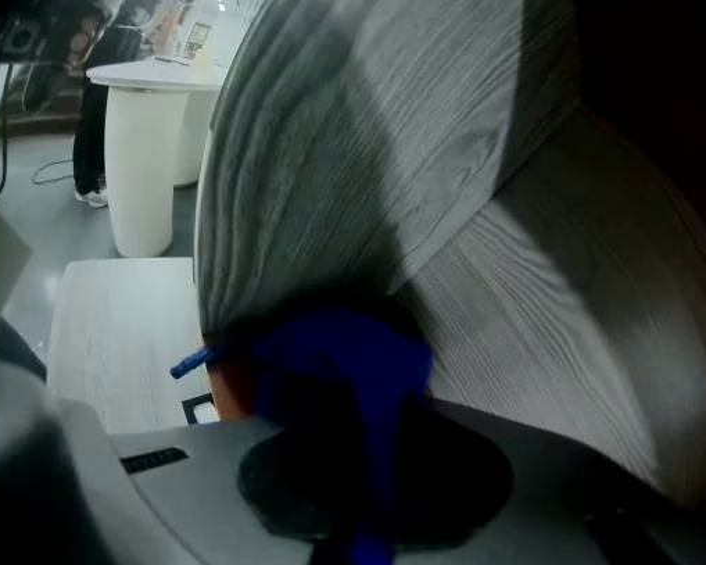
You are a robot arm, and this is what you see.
> Depth estimate for pixel (479,129), please. In centimeters, please.
6.4 centimetres.
> how far away is pixel (468,199) from pixel (524,218)
In centimeters, please.
3.6 centimetres.
> Please report the distance between the lens and pixel (468,199). In centimeters, please.
10.1 centimetres.
> Is the separation between pixel (538,131) and the camera under 17 centimetres?
Yes.
> which one closer to camera, pixel (353,263) or pixel (402,197)?
Pixel (402,197).
> Estimate the distance between the camera and pixel (415,164). In centimeters, please.
7.2 centimetres.
